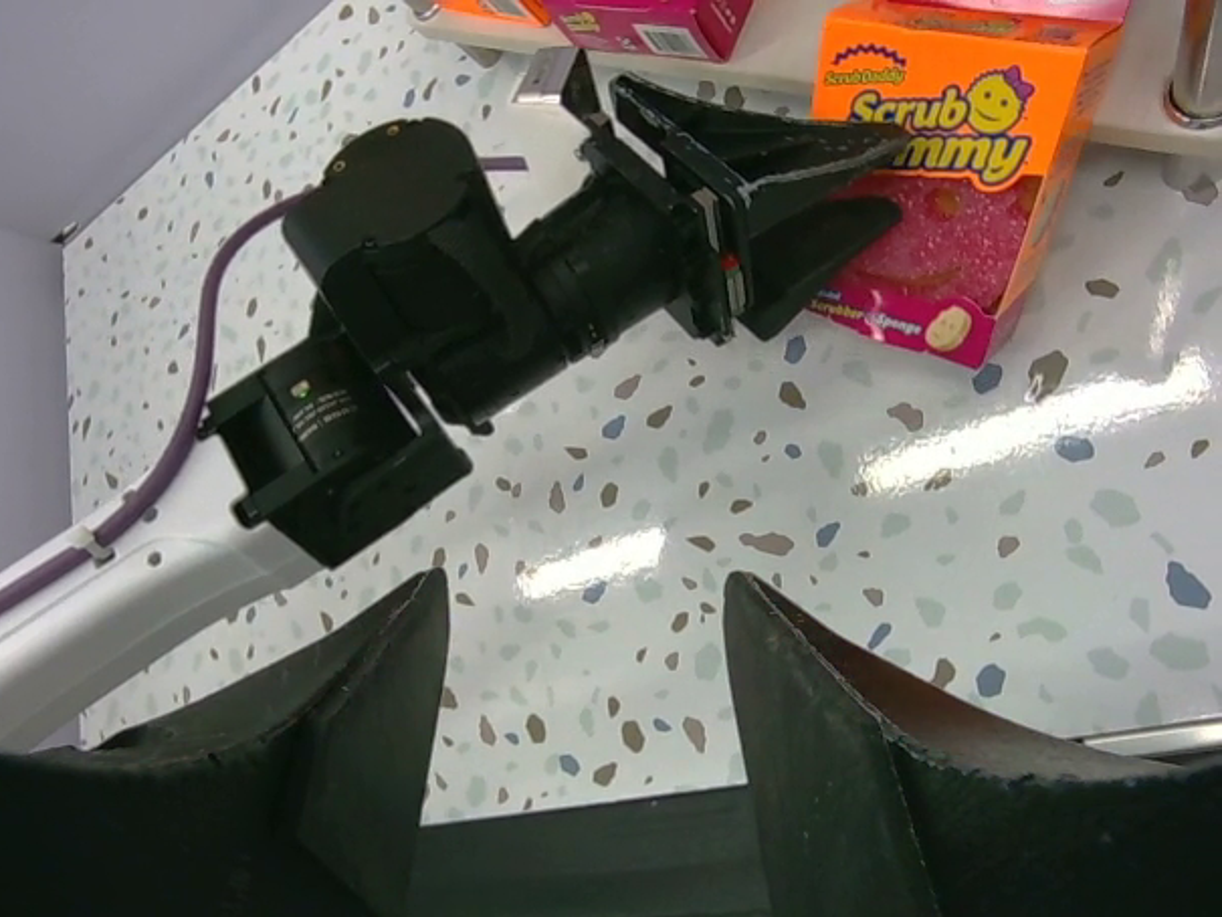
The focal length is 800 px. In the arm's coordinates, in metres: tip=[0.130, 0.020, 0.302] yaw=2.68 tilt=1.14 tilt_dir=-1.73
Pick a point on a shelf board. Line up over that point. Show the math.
Shelf board: at (774, 59)
Spot straight below the gripper: (915, 616)
Error right in the image ≈ -0.032 m
Error up in the image ≈ 0.275 m
Image right, in the arm's axes = (cos(yaw), sin(yaw)) = (cos(2.68), sin(2.68)) = (-0.895, 0.445)
Image up, in the arm's axes = (-sin(yaw), cos(yaw)) = (-0.445, -0.895)
Move = error right × image right + error up × image up = -0.032 × (-0.895, 0.445) + 0.275 × (-0.445, -0.895) = (-0.094, -0.260) m
New position = tip + move = (0.130, 0.020) + (-0.094, -0.260) = (0.036, -0.240) m
Length of the move = √((-0.094)² + (-0.260)²) = 0.276 m
Already lined up (within 0.02 m)? 0.276 ≥ 0.02, so no
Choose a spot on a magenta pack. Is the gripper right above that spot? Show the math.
Magenta pack: at (685, 39)
Spot straight below the gripper: (915, 616)
Error right in the image ≈ -0.070 m
Error up in the image ≈ 0.289 m
Image right, in the arm's axes = (cos(yaw), sin(yaw)) = (cos(2.68), sin(2.68)) = (-0.895, 0.445)
Image up, in the arm's axes = (-sin(yaw), cos(yaw)) = (-0.445, -0.895)
Move = error right × image right + error up × image up = -0.070 × (-0.895, 0.445) + 0.289 × (-0.445, -0.895) = (-0.066, -0.290) m
New position = tip + move = (0.130, 0.020) + (-0.066, -0.290) = (0.064, -0.270) m
Length of the move = √((-0.066)² + (-0.290)²) = 0.297 m
Lined up (within 0.02 m)? 0.297 ≥ 0.02, so no
